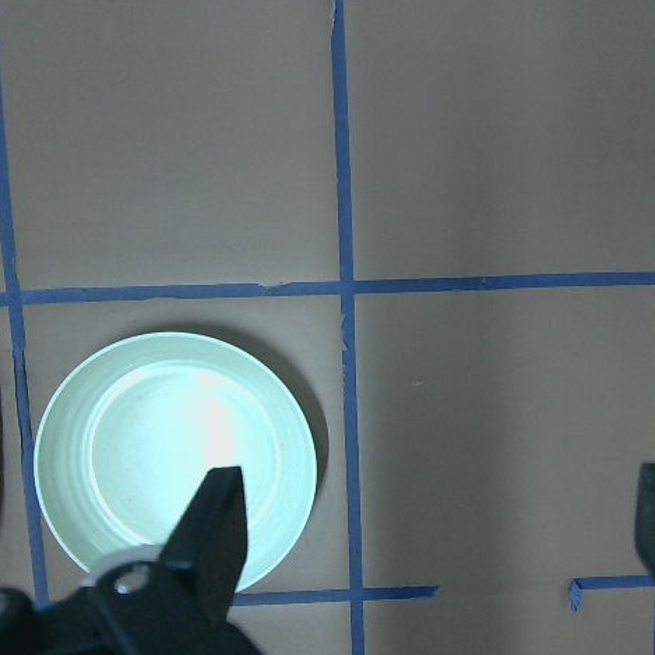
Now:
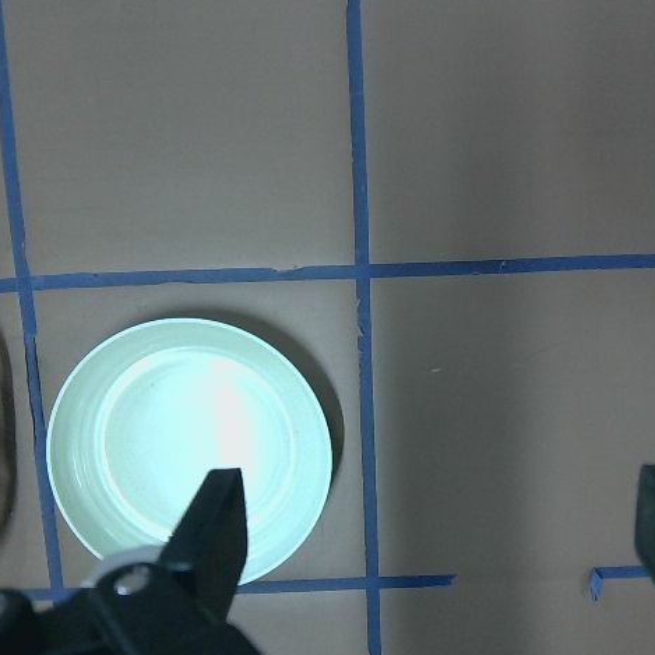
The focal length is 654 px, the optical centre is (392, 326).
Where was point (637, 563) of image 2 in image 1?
[615, 573]
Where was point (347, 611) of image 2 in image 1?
[331, 622]
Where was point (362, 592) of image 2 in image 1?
[346, 604]
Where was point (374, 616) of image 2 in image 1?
[358, 627]
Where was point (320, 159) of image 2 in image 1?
[306, 179]
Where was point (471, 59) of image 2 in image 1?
[452, 84]
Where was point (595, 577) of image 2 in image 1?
[575, 588]
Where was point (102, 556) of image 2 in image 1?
[89, 568]
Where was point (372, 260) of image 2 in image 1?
[356, 276]
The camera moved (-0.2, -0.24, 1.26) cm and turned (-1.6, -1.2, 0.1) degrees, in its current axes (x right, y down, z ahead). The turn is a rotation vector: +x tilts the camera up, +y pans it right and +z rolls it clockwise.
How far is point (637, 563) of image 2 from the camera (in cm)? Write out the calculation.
Match in image 1: (615, 573)
Lens distortion: small
Corrected for the turn = (615, 573) rotated by (1.6, 1.2, -0.1) degrees = (628, 554)
Parallax in x = 628 - 637 = -9 px, too small to triangulate
Estimated depth ≈ 49.8 cm
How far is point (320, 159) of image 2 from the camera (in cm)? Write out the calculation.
Match in image 1: (306, 179)
Lens distortion: small
Corrected for the turn = (306, 179) rotated by (1.6, 1.2, -0.1) degrees = (319, 160)
Parallax in x = 319 - 320 = -1 px, too small to triangulate
Estimated depth ≈ 44.8 cm
